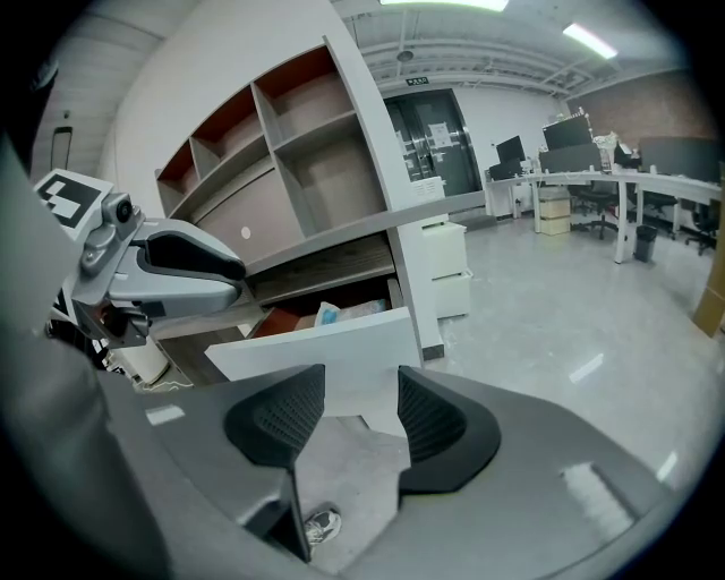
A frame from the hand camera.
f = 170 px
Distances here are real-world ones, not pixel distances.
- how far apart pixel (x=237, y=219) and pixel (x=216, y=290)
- Estimated: 67.4 centimeters.
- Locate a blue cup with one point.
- There isn't a blue cup in this view.
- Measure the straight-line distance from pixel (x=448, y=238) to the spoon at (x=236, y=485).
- I don't see the spoon anywhere in the frame.
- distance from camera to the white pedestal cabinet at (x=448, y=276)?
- The white pedestal cabinet at (x=448, y=276) sits about 90.8 centimeters away.
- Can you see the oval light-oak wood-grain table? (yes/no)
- no
